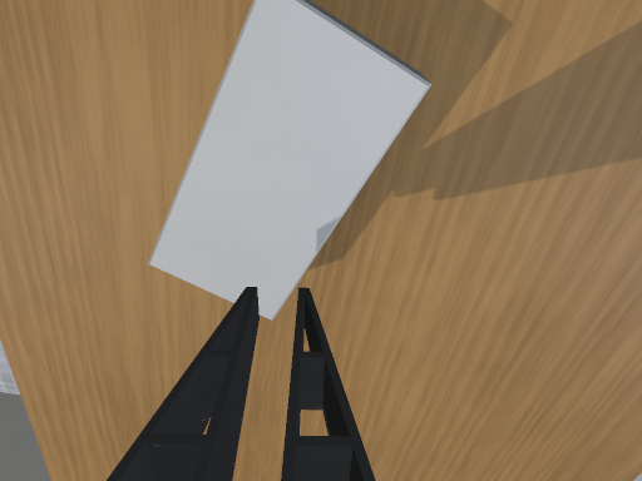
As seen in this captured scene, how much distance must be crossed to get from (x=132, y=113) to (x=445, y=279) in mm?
127

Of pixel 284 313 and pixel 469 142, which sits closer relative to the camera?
pixel 469 142

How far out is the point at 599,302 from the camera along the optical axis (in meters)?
0.156

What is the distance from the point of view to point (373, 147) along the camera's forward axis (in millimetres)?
104

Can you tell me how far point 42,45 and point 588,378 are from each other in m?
0.245

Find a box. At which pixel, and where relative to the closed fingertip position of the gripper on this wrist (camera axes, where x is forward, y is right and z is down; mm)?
(284, 150), offset (-5, 2, -42)

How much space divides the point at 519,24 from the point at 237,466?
0.825 ft

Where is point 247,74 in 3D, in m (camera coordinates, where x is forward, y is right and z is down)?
(0.097, -0.018, -0.041)

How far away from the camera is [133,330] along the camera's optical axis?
18.1 cm

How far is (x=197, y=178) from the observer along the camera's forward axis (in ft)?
0.368

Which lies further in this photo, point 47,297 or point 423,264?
point 47,297

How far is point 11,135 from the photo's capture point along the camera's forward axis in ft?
0.448

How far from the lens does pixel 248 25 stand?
0.301 feet

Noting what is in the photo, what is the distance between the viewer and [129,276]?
0.165 meters

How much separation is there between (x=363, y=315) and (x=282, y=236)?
6.4cm

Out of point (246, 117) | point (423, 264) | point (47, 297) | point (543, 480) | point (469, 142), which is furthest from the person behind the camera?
point (543, 480)

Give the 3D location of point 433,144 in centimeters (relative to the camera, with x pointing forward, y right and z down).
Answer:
(12.9, 3.6, -3.1)

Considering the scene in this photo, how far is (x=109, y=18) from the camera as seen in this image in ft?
0.380
